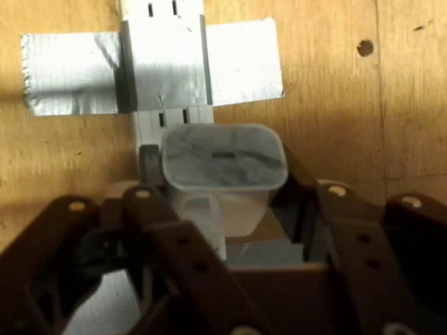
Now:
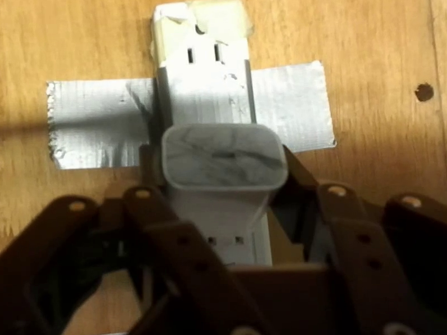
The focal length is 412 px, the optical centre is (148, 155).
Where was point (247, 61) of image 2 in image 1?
[202, 16]
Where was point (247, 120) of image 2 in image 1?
[200, 70]
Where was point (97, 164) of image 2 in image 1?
[69, 111]
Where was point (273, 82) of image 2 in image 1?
[228, 37]
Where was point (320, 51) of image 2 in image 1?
[273, 8]
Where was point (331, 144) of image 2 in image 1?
[280, 94]
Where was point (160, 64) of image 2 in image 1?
[123, 18]
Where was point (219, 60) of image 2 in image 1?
[176, 14]
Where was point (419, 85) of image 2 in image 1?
[361, 41]
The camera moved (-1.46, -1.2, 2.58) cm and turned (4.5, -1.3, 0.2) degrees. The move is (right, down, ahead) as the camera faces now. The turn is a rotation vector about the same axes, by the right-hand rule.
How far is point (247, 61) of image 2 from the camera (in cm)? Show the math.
Match in image 1: (202, 16)
Lens distortion: small
With the camera's turn undone = (202, 16) rotated by (-4.5, 1.3, -0.2) degrees = (210, 51)
Shift in x = 210 - 247 = -37 px
Pixels from centre = 210 - 148 = 62 px
Depth = (focal length * move right - pixels from centre * move ahead) / shift = (412 * (-1.46) - 62 * 2.58) / (-37) = (-601.52 - 159.96) / (-37) = -761.48 / (-37) = 20.6 cm
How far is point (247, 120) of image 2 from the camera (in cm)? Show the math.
Match in image 1: (200, 70)
Lens distortion: small
With the camera's turn undone = (200, 70) rotated by (-4.5, 1.3, -0.2) degrees = (209, 103)
Shift in x = 209 - 247 = -38 px
Pixels from centre = 209 - 148 = 61 px
Depth = (focal length * move right - pixels from centre * move ahead) / shift = (412 * (-1.46) - 61 * 2.58) / (-38) = (-601.52 - 157.38) / (-38) = -758.9 / (-38) = 20.0 cm
